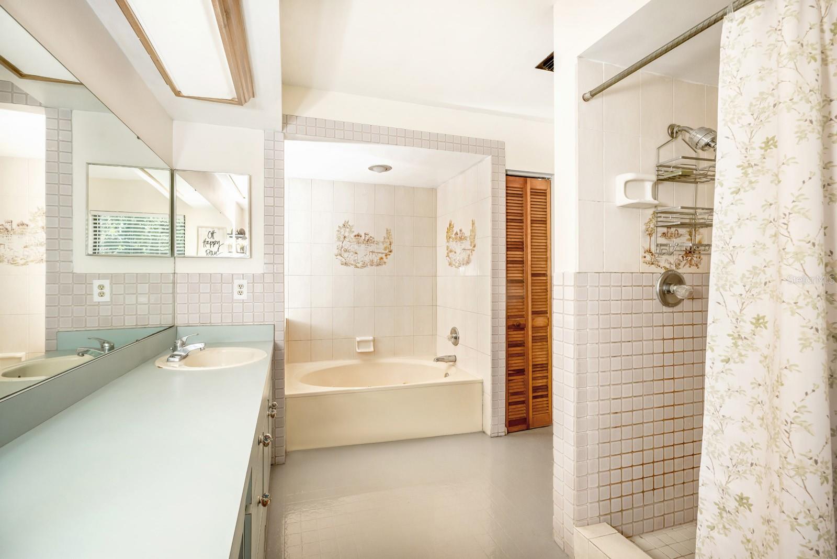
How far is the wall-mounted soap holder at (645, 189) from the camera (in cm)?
176.3
